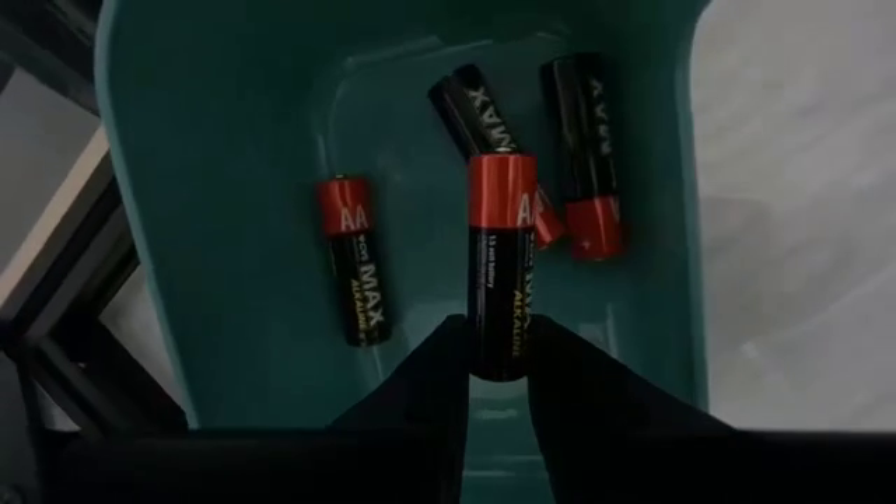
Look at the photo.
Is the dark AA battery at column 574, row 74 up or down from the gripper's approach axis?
In the gripper's frame, the vertical direction toward the dark AA battery at column 574, row 74 is up.
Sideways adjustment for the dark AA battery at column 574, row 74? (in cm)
Approximately 1.9 centimeters to the right.
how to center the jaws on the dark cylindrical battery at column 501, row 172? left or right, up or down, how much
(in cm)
Go 0.0 centimeters to the right and 4.0 centimeters up.
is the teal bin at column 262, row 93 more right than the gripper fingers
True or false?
false
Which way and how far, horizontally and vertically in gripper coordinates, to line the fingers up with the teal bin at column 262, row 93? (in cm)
The sideways and vertical offset from the gripper's axis to the teal bin at column 262, row 93 is 5.8 centimeters to the left and 5.5 centimeters up.
